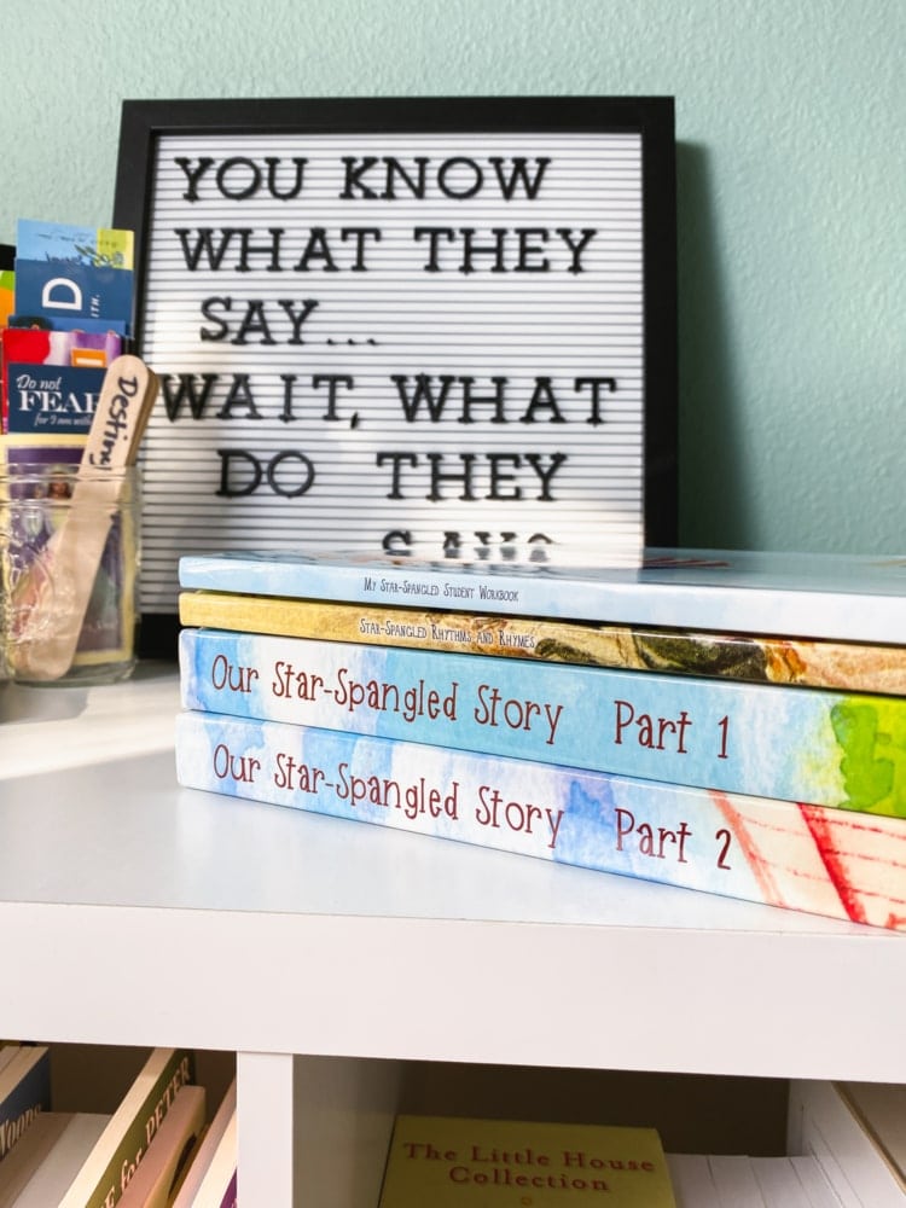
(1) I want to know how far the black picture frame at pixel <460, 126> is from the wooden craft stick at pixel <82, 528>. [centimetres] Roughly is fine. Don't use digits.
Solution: Twenty-eight centimetres
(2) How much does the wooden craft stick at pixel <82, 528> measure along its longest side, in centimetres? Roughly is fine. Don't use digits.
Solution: Sixteen centimetres
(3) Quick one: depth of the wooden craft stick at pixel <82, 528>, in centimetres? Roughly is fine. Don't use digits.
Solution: Seventy-five centimetres
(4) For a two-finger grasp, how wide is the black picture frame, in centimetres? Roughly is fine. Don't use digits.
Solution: Twenty-nine centimetres
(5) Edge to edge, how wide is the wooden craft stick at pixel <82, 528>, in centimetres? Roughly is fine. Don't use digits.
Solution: Two centimetres
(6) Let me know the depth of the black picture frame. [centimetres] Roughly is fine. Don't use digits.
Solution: Eighty-two centimetres
